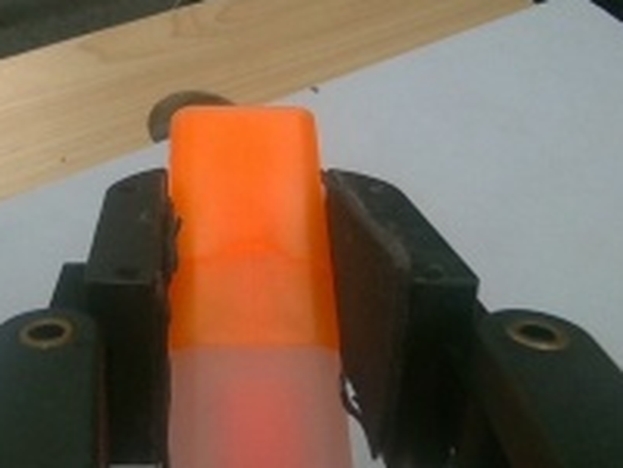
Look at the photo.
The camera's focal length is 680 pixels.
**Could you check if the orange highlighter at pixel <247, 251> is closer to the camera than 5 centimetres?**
no

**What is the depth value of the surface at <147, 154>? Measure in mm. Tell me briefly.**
The surface at <147, 154> is at a depth of 279 millimetres.

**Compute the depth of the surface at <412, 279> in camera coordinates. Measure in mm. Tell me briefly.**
Seen from the camera, the surface at <412, 279> lies at a depth of 74 millimetres.

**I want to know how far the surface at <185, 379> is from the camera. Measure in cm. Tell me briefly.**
The range from the camera to the surface at <185, 379> is 7.7 centimetres.

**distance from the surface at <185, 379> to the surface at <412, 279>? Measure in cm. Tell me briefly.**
Measured in 3D, the distance from the surface at <185, 379> to the surface at <412, 279> is 2.8 centimetres.

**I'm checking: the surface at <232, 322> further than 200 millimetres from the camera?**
no

